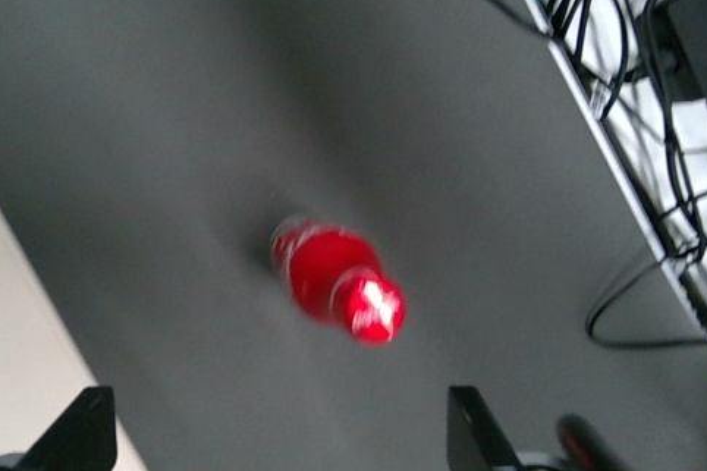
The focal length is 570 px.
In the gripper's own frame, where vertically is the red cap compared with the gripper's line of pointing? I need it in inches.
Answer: up: 0.2 inches
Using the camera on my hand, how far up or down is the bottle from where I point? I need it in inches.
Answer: up: 0.3 inches
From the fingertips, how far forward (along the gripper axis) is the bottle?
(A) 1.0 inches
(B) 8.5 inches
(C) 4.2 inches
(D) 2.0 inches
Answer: C
